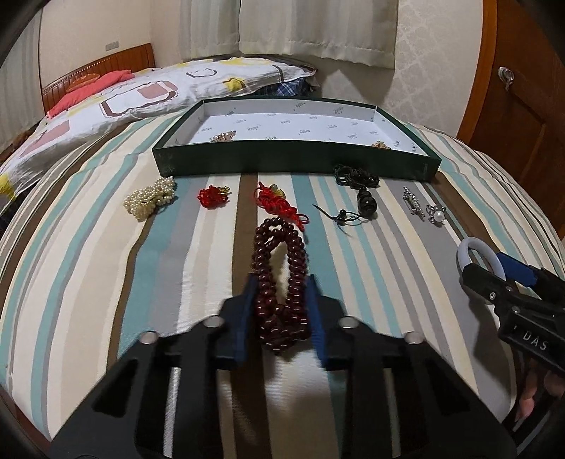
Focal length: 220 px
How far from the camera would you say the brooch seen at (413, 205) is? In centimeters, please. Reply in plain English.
The z-distance from the camera to the brooch seen at (413, 205) is 19.2 cm.
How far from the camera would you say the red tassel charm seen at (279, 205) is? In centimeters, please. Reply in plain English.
The z-distance from the camera to the red tassel charm seen at (279, 205) is 16.9 cm.
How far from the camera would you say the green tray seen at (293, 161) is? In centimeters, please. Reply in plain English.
The z-distance from the camera to the green tray seen at (293, 161) is 20.9 cm.
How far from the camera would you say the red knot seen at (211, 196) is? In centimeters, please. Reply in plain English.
The z-distance from the camera to the red knot seen at (211, 196) is 17.4 cm.
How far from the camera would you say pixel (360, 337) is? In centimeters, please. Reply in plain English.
The z-distance from the camera to pixel (360, 337) is 6.8 cm.
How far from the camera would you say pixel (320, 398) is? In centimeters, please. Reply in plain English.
The z-distance from the camera to pixel (320, 398) is 8.5 cm.
